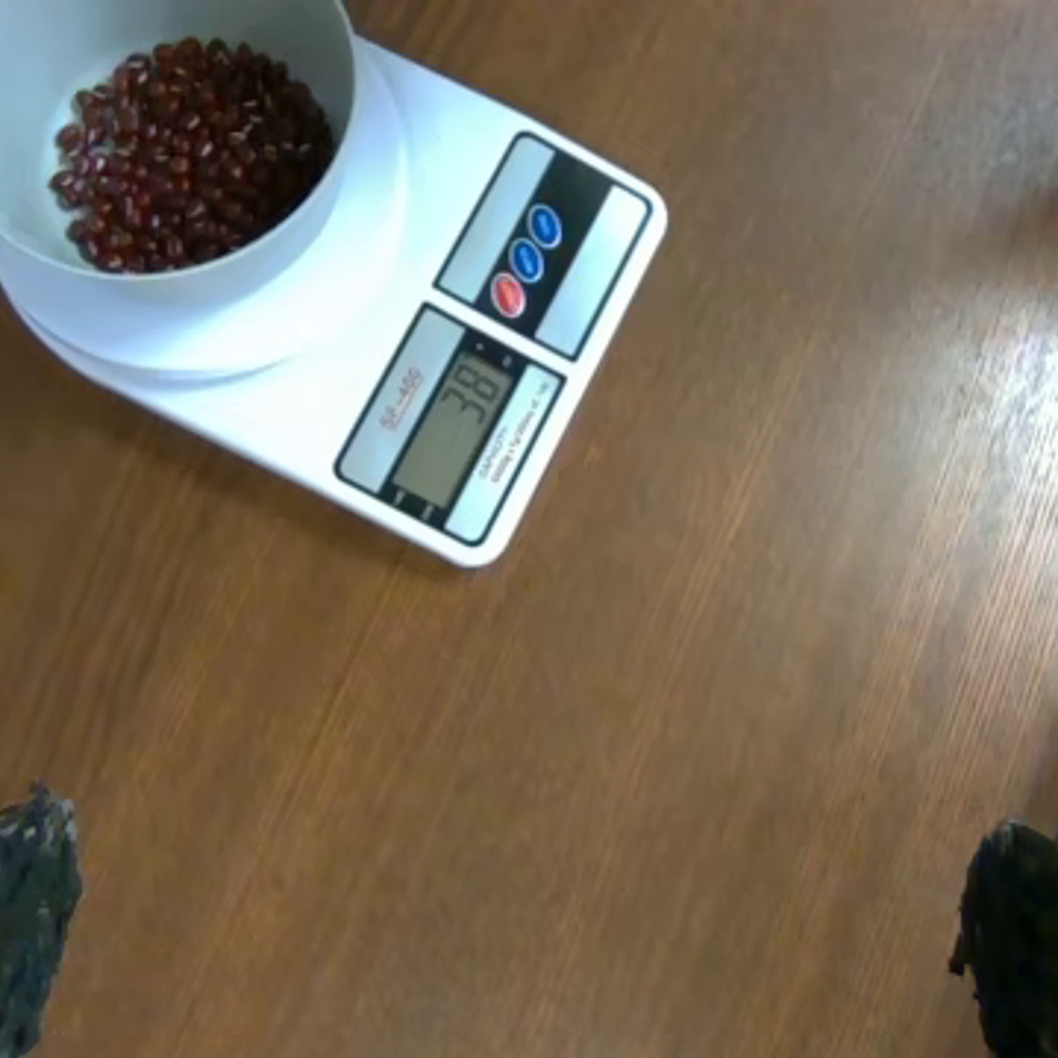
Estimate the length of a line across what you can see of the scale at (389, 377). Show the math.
Real size ≈ 15.3 cm
Opposite edges: (247, 456), (438, 75)
Apparent size = √((438 - 247)² + (456 - 75)²) = 426 px
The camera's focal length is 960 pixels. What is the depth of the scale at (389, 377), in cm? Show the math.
Distance from the camera = focal length × real size / apparent size = 960 × 15.3 / 426 = 34.5 cm
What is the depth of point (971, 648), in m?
0.337
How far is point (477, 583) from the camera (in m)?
0.333
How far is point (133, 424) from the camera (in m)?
0.339
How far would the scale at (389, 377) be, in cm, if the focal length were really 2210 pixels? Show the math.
Distance from the camera = focal length × real size / apparent size = 2210 × 15.3 / 426 = 79.4 cm
